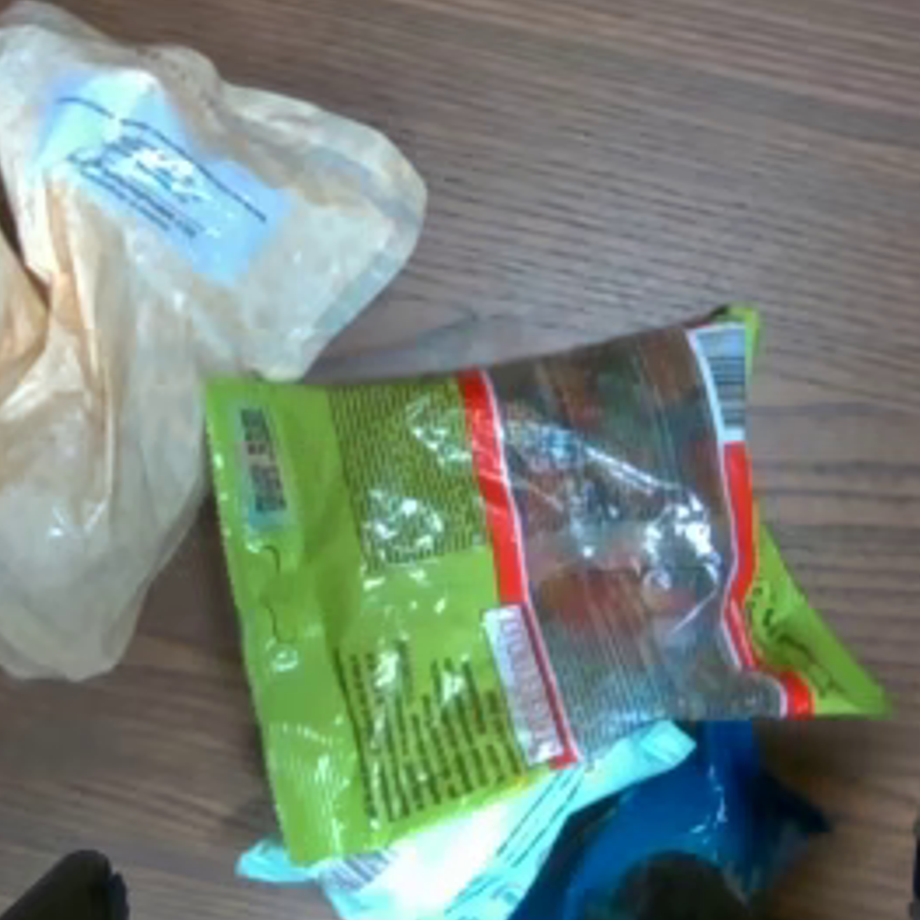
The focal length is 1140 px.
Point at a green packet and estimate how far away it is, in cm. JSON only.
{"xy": [519, 596], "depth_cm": 33.7}
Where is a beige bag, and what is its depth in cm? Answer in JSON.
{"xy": [215, 208], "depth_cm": 31.2}
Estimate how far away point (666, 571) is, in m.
0.340
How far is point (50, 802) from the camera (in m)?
0.377
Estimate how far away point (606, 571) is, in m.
0.340
